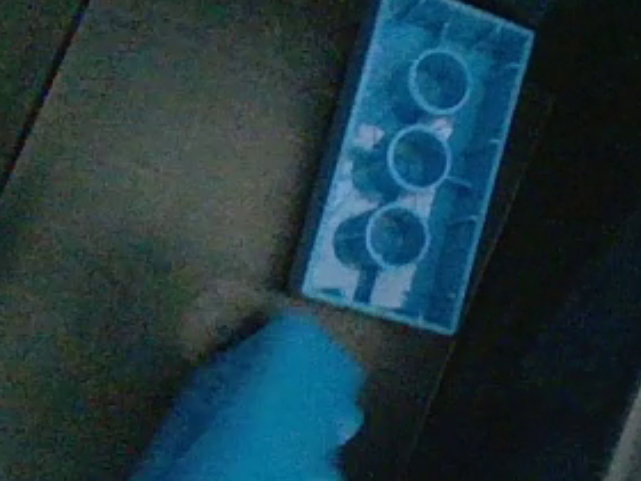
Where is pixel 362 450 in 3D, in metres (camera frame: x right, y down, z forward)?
(0.009, 0.046, 0.193)

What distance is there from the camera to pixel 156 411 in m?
0.186

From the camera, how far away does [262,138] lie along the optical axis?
7.54 inches

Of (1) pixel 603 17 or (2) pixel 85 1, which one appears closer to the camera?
(1) pixel 603 17

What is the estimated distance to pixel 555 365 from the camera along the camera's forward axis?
0.154 metres

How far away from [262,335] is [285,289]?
24mm

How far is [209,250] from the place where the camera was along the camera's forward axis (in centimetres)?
18.9

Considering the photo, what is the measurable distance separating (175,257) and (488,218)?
0.069 meters

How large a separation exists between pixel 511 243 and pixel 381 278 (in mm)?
37

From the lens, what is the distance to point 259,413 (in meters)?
0.154

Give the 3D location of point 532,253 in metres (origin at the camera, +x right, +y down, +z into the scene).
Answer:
(0.044, 0.003, 0.182)

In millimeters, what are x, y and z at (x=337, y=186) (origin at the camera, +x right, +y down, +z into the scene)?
(4, -10, 173)

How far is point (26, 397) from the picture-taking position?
18.2 cm

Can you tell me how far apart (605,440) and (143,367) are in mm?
97

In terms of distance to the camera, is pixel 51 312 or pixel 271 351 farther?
pixel 51 312

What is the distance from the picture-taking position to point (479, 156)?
0.579 ft

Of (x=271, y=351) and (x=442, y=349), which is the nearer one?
(x=271, y=351)

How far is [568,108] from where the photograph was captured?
0.634ft

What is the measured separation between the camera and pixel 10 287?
7.16 inches

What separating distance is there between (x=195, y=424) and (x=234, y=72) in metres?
0.074

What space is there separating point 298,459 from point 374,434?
45 mm
